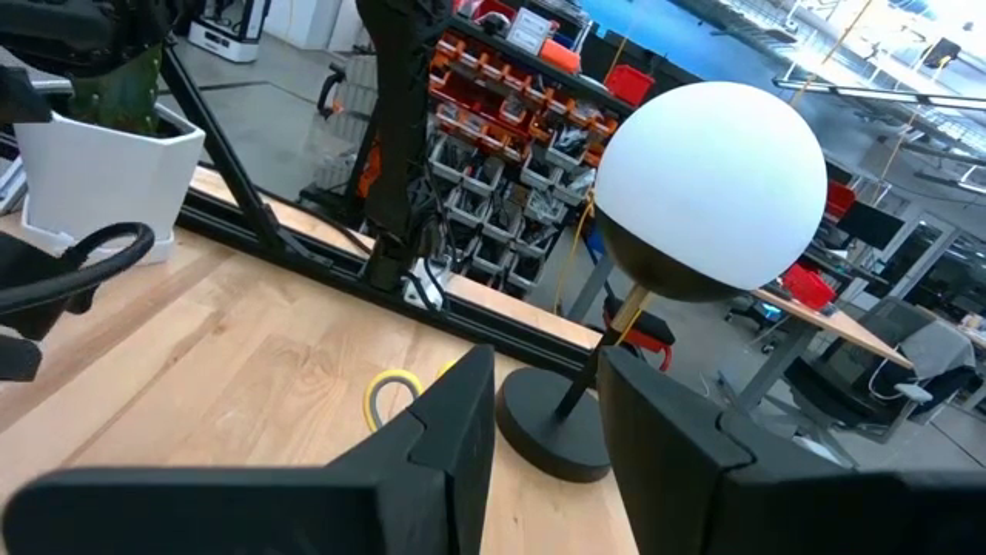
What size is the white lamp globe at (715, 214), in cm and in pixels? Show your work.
True span ≈ 18.3 cm
Edge pixels: (690, 85), (732, 295)
Span in pixels = √((732 - 690)² + (295 - 85)²) = 214 px
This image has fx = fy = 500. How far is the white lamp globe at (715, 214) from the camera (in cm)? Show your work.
Distance from the camera = focal length · true span / span in pixels = 500 · 18.3 / 214 = 42.8 cm
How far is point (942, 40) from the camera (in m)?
3.737
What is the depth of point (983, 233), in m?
4.581
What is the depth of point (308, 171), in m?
3.164
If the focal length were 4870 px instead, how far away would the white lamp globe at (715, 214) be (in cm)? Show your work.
Distance from the camera = focal length · true span / span in pixels = 4870 · 18.3 / 214 = 416.5 cm
